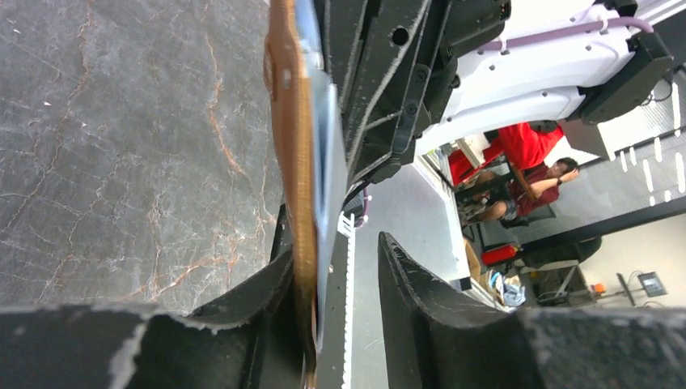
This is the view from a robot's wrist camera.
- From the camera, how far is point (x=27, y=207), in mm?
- 214 mm.
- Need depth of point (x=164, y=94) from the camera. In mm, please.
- 330 mm.
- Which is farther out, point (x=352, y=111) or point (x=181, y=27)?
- Point (x=181, y=27).
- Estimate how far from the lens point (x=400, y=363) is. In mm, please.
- 81 mm.
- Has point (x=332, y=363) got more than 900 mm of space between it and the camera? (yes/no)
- No.
